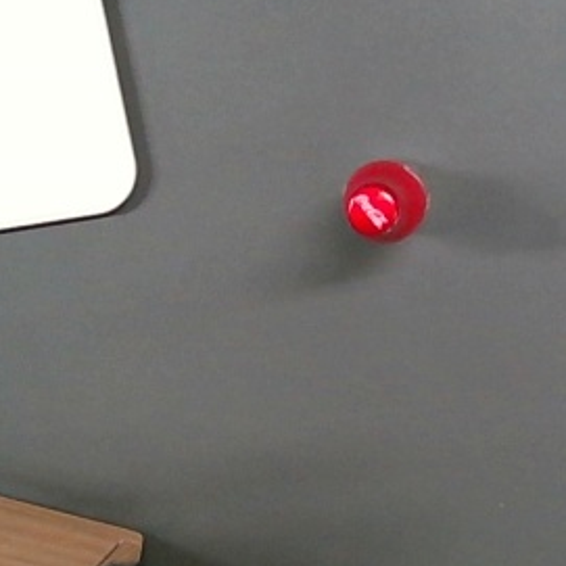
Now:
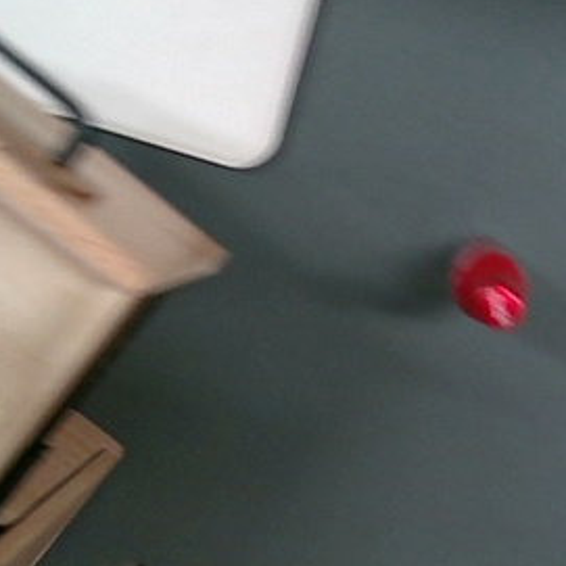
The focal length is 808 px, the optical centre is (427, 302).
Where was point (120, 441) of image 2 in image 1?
[137, 530]
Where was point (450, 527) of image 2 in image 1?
[500, 473]
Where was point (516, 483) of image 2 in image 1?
[546, 397]
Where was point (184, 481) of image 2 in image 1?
[217, 542]
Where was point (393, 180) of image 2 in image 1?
[270, 149]
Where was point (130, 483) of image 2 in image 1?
out of view
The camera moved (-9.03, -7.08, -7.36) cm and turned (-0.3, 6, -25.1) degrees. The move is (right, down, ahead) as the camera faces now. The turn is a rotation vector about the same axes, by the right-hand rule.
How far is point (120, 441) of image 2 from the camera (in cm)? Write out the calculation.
Same point in image 1: (137, 530)
Lens distortion: small
Corrected for the turn = (137, 530) rotated by (0.3, -6, 25.1) degrees = (-33, 366)
Shift in x = -33 - 120 = -153 px
Pixels from centre = -33 - 427 = -460 px
Depth = (focal length * move right - pixels from centre * move ahead) / shift = (808 * (-9.03) - (-460) * (-7.36)) / (-153) = (-7296.24 - 3385.6) / (-153) = -10681.84 / (-153) = 69.8 cm
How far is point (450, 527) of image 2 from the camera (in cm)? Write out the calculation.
Same point in image 1: (500, 473)
Lens distortion: small
Corrected for the turn = (500, 473) rotated by (0.3, -6, 25.1) degrees = (339, 465)
Shift in x = 339 - 450 = -111 px
Pixels from centre = 339 - 427 = -88 px
Depth = (focal length * move right - pixels from centre * move ahead) / shift = (808 * (-9.03) - (-88) * (-7.36)) / (-111) = (-7296.24 - 647.68) / (-111) = -7943.92 / (-111) = 71.6 cm
